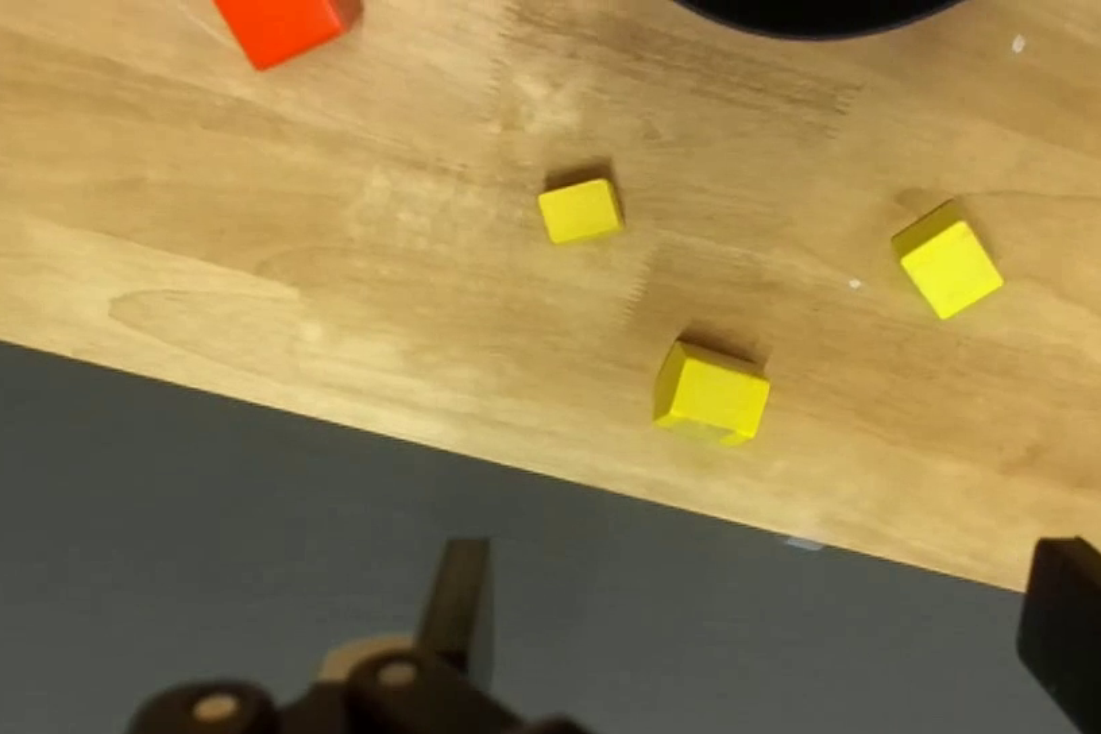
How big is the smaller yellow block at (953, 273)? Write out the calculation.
Physical span: about 4.1 cm
Endpoints: (921, 219), (971, 304)
Span in the image = sqrt((971 - 921)^2 + (304 - 219)^2) = 99 px
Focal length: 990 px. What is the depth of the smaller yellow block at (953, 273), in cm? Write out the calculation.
Distance = focal length * physical span / span in the image = 990 * 4.1 / 99 = 41.0 cm
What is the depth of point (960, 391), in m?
0.461
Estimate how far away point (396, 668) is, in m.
0.113
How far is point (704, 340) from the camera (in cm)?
44.8
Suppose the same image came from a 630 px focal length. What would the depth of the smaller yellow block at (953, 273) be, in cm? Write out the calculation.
Distance = focal length * physical span / span in the image = 630 * 4.1 / 99 = 26.1 cm
